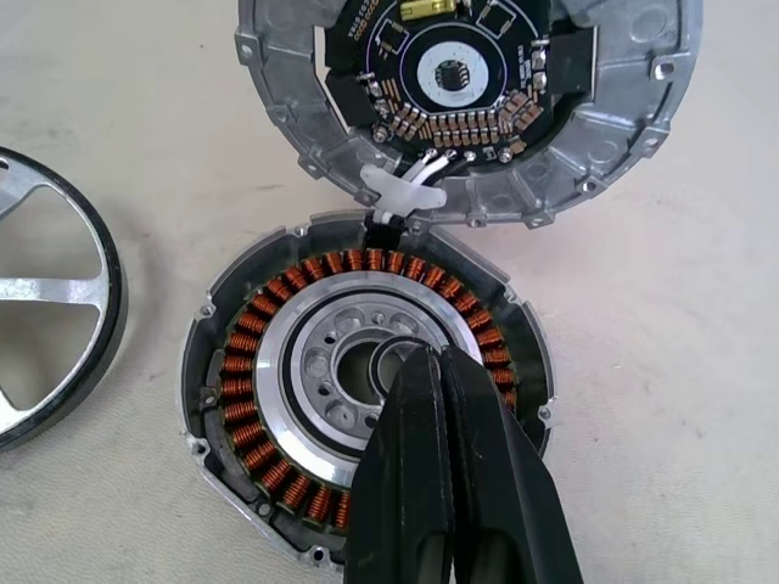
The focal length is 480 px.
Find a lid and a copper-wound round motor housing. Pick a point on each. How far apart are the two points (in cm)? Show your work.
Lid: at (533, 102), depth ≈ 10.4 cm
Copper-wound round motor housing: at (280, 422), depth ≈ 11.0 cm
Gap across the image ≈ 9.0 cm
Depth gap = 11.0 - 10.4 = 0.6 cm
Total distance = √(gap across the image² + depth gap²) = √(9.0² + 0.6²) = 9.0 cm
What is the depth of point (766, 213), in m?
0.212
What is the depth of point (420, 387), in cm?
7.9
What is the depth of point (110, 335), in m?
0.122
